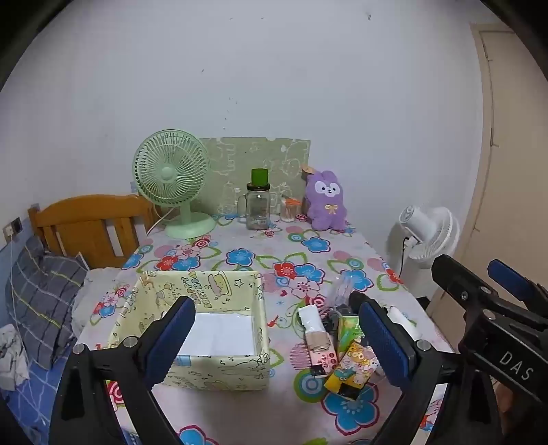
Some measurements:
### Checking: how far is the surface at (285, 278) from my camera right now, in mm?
The surface at (285, 278) has a depth from the camera of 464 mm.

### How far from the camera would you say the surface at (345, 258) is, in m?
The range from the camera to the surface at (345, 258) is 0.542 m.

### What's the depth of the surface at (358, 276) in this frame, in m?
Relative to the camera, the surface at (358, 276) sits at a depth of 0.476 m.

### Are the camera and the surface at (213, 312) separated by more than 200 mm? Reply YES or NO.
YES.

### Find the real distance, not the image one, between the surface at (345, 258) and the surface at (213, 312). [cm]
The 3D distance between the surface at (345, 258) and the surface at (213, 312) comes to 36.6 cm.

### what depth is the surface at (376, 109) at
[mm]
From the viewpoint of this photo, the surface at (376, 109) is 640 mm away.

